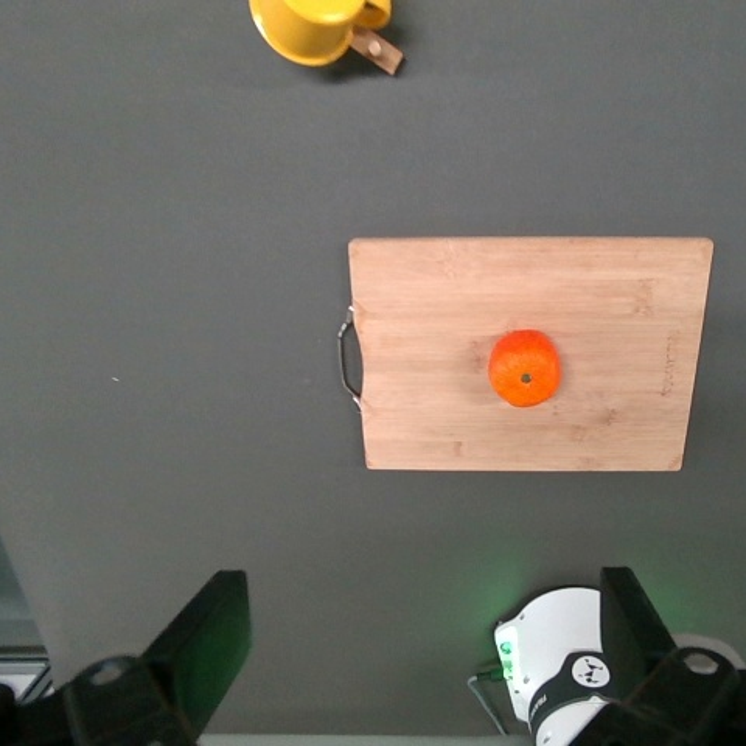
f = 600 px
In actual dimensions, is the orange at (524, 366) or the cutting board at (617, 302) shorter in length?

The orange

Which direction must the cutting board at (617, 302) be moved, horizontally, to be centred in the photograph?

Left

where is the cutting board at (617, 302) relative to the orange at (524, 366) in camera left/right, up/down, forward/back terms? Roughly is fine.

4 inches right, then 2 inches up, then 1 inch forward

